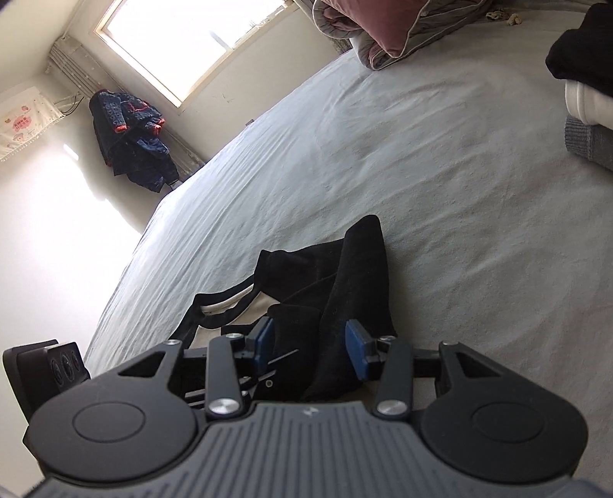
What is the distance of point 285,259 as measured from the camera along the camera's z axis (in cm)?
30.7

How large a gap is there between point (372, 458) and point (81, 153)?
2.81 meters

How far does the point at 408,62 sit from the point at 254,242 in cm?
50.5

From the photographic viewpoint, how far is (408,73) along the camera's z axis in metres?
0.46

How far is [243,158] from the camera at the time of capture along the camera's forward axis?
2.797ft

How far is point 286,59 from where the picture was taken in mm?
1880

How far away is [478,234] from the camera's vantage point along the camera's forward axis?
0.610 ft

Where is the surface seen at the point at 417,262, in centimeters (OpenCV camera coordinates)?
(8.6, 1.0, 21.1)

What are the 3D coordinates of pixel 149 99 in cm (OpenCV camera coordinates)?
(-142.0, -136.6, 206.3)

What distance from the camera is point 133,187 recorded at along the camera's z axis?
7.095 feet

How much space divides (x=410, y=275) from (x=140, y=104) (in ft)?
8.66

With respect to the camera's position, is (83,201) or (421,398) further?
(83,201)

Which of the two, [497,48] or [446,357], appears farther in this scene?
[497,48]

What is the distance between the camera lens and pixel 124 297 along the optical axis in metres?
0.94

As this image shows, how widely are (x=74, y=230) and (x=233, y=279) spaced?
79.67 inches

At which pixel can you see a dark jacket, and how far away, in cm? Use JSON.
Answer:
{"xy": [129, 138], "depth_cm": 192.3}

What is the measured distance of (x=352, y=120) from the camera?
0.47 m

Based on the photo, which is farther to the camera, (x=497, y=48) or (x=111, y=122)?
(x=111, y=122)
